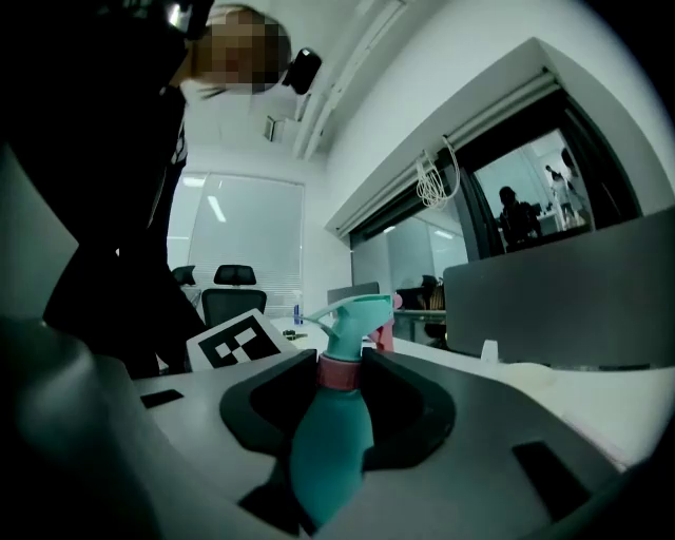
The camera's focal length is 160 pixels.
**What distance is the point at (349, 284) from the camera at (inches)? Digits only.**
74.9

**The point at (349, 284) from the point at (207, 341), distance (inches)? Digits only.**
72.1

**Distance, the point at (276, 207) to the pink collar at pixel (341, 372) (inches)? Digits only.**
76.0

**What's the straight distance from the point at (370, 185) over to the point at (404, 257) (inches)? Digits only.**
25.7

